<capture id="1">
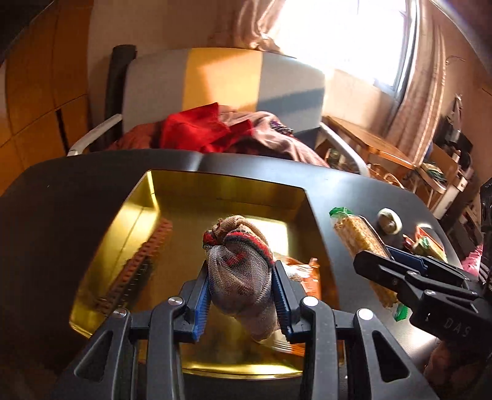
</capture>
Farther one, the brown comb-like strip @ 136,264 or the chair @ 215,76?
chair

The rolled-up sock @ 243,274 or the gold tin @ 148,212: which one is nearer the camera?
rolled-up sock

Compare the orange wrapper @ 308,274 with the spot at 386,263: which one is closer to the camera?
spot at 386,263

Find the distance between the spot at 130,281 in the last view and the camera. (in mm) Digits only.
179

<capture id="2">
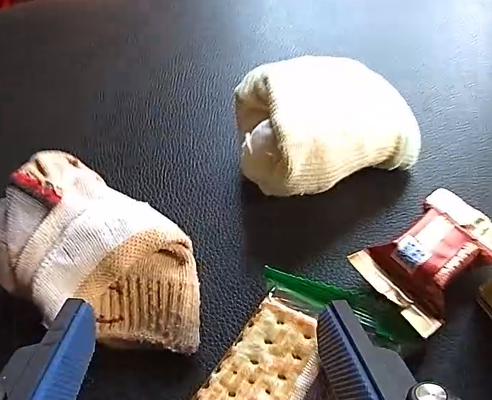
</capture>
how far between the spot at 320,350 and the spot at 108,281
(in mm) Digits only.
71

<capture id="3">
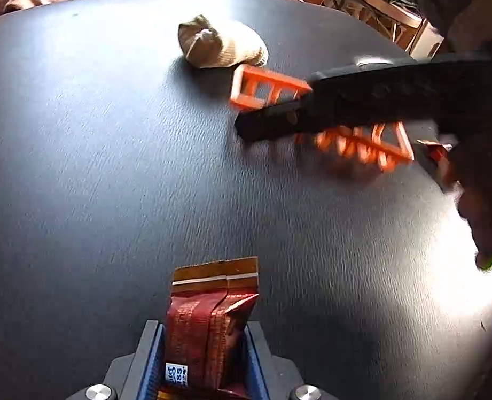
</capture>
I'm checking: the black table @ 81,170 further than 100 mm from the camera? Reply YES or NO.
YES

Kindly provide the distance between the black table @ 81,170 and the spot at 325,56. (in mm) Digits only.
316

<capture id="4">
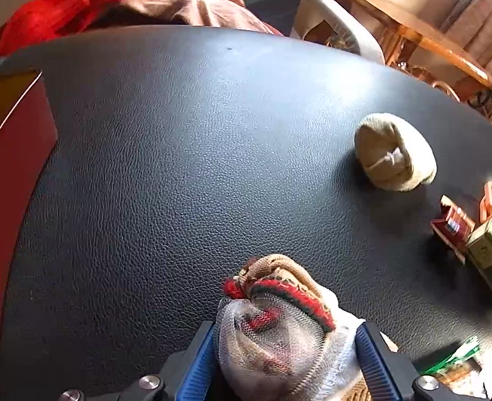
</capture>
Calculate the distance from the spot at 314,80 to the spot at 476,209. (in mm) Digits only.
213

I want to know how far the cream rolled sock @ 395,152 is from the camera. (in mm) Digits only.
167

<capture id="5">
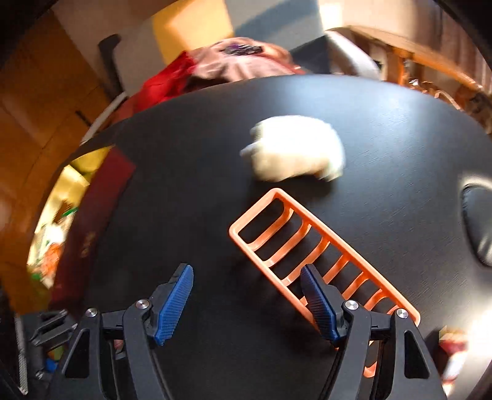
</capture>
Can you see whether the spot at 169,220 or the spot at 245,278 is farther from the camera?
spot at 169,220

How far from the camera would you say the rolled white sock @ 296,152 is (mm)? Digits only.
121

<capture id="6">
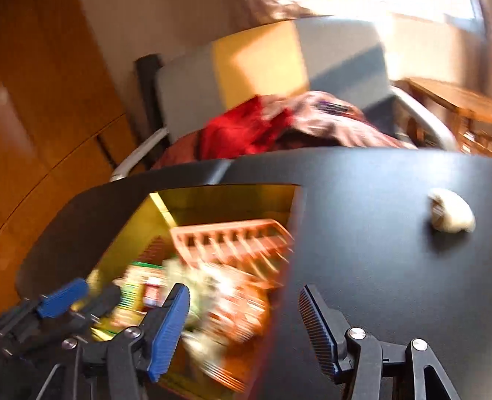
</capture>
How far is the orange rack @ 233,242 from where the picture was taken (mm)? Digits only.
257

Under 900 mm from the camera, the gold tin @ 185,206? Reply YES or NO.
YES

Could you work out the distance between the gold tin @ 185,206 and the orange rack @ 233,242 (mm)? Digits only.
174

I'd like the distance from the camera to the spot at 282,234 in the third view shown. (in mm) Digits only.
171

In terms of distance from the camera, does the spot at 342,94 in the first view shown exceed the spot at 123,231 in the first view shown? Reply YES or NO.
YES

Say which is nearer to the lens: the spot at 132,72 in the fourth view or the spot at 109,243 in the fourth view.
spot at 109,243 in the fourth view

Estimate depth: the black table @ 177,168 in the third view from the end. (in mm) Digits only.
171

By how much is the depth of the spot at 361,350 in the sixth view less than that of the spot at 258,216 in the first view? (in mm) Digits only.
259

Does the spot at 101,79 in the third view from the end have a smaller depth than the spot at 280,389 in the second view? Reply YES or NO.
NO

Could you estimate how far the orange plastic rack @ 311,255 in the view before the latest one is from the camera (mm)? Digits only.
122

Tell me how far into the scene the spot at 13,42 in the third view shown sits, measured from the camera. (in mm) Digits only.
235

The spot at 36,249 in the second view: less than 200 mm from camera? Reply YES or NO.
YES

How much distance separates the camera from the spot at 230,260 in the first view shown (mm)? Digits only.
100

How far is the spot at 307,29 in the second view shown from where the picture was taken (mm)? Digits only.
266

